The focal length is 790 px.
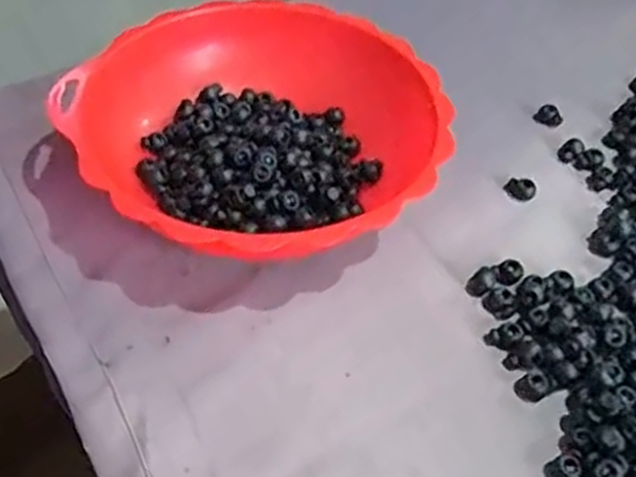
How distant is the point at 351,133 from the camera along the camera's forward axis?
59.3 centimetres

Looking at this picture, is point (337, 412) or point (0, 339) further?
point (0, 339)

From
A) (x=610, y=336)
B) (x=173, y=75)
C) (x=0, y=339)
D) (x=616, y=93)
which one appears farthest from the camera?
(x=0, y=339)

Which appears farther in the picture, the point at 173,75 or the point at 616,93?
the point at 616,93

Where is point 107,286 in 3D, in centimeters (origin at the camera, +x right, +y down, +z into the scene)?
(-13.3, 3.1, 49.4)

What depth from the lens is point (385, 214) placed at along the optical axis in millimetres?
458

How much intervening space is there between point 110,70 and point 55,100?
0.186 ft

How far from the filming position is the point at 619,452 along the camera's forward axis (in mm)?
421

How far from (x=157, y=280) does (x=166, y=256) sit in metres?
0.019

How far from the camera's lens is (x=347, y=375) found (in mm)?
463

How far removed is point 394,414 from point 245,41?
0.302m

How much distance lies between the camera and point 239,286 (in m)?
0.494

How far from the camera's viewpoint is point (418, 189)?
473 millimetres

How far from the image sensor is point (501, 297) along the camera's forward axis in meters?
0.507

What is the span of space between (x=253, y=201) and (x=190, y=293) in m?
0.069

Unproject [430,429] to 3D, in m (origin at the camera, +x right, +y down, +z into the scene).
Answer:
(0.061, 0.104, 0.445)

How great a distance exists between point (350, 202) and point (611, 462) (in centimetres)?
20.9

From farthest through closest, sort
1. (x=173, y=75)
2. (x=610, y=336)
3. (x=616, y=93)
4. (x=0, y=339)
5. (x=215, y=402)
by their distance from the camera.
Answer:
(x=0, y=339) > (x=616, y=93) > (x=173, y=75) > (x=610, y=336) > (x=215, y=402)

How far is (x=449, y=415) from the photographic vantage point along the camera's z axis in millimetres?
453

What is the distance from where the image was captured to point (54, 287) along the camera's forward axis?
0.488 meters

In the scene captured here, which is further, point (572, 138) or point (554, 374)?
point (572, 138)

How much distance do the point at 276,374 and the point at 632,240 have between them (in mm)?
256

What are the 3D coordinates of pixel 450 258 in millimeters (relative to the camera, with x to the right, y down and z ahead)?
(87, 13, 533)
